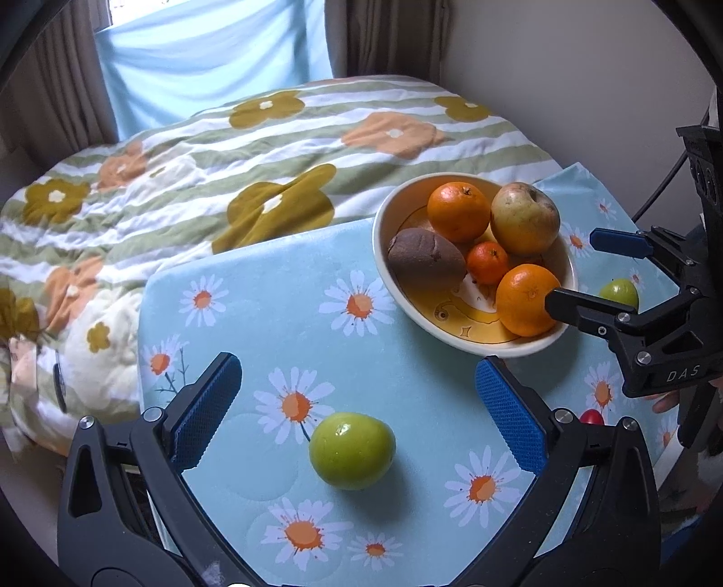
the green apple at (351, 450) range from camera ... 0.124 m
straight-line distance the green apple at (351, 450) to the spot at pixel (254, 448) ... 0.087 m
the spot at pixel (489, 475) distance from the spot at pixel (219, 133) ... 0.974 m
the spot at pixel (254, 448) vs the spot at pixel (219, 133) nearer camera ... the spot at pixel (254, 448)
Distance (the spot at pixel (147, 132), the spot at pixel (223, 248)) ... 0.748 m
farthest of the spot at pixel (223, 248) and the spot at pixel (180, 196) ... the spot at pixel (180, 196)
